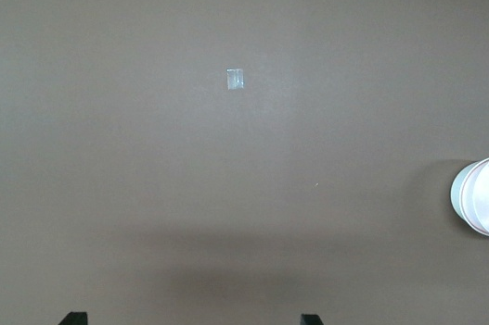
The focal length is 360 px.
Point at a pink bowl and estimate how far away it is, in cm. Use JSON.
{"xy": [485, 196], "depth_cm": 50.7}
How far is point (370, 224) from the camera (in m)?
0.562
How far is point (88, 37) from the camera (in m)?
0.561
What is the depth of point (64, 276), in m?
0.604
